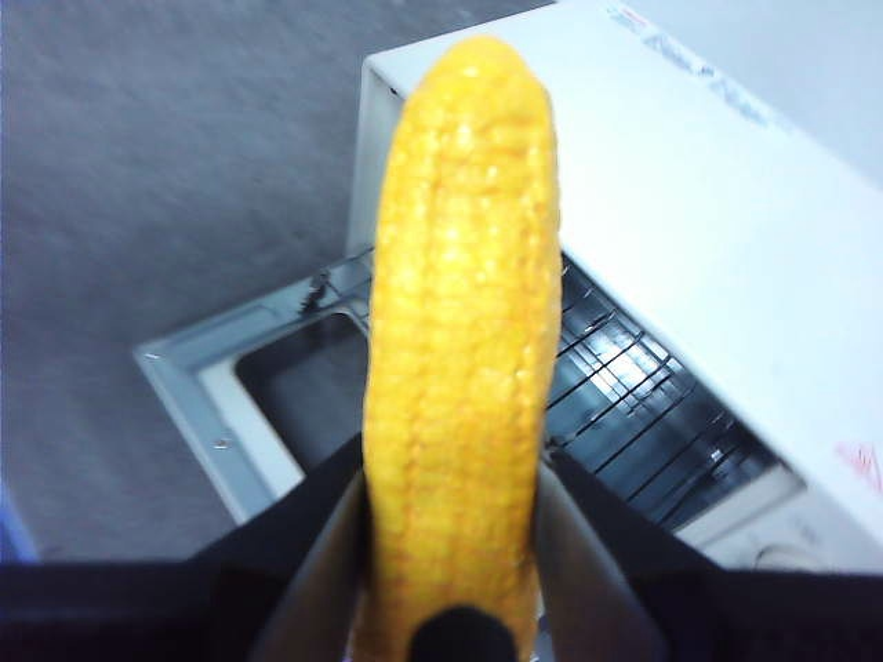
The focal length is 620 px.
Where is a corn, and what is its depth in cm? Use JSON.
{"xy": [464, 345], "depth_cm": 10.0}
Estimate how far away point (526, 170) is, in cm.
9.9
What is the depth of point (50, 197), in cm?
49.9
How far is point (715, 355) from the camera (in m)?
0.267
